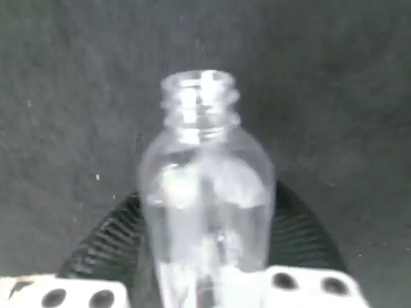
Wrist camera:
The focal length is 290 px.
Input: Give the depth of point 280,203 relative to the camera.
Output: Around 11.4 cm.
Input: Find the distance between point 81,179 and the camera.
Output: Around 15.9 cm.
Input: Does point 390,68 lie beyond 16 cm of the camera? (Y/N)
Output: N.
Input: is point 20,267 closer than 28 cm to the camera
(Y/N)
Output: Y.
Input: For this image, determine the depth of point 312,134.
Output: Around 13.2 cm.
Input: Give me the depth of point 153,19.
Output: Around 11.4 cm.
Input: Where along the depth axis is point 104,101, counting from the camera?
Output: Around 13.4 cm.
